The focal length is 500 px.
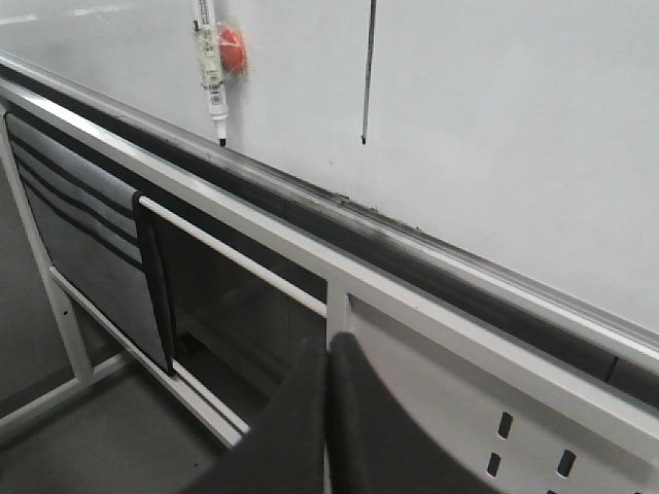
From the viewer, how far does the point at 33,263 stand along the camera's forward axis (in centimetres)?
100.9

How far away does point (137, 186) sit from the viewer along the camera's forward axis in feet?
1.91

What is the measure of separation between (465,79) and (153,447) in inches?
44.91

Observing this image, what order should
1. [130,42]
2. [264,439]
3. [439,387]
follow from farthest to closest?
1. [130,42]
2. [439,387]
3. [264,439]

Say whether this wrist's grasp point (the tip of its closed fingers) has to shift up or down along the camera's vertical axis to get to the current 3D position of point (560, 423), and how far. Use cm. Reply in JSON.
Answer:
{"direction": "down", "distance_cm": 8.2}

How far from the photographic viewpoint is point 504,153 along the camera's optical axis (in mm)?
252

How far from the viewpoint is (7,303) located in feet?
3.33

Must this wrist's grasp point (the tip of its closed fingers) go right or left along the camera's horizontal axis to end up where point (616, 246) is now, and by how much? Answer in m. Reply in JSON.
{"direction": "right", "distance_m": 0.129}

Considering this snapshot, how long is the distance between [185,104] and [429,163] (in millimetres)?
247

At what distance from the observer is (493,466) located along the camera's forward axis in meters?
0.37

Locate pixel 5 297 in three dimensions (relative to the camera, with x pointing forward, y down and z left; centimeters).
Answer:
(100.5, 12.2, 64.8)

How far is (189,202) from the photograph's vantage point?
1.610 ft

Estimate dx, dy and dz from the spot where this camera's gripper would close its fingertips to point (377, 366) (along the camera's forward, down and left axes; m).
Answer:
(0.286, 0.072, -0.034)

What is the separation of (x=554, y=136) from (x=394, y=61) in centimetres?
9.4

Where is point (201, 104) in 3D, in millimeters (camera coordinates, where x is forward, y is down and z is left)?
(419, -109, 110)

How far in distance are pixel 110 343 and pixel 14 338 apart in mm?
213

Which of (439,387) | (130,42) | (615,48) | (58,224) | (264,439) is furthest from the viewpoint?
(58,224)

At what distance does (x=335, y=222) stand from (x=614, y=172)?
183mm

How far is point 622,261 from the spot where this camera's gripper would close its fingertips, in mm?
177

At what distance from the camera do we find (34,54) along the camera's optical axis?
63.7 cm

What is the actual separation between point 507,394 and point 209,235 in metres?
0.32

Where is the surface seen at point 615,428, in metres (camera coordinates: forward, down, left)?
(0.272, 0.103, -0.151)

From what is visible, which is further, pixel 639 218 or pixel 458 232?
pixel 458 232

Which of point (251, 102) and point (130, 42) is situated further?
point (130, 42)

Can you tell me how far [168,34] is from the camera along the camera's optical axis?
0.42 meters

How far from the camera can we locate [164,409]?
121.4 cm

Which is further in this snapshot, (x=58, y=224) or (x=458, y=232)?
(x=58, y=224)
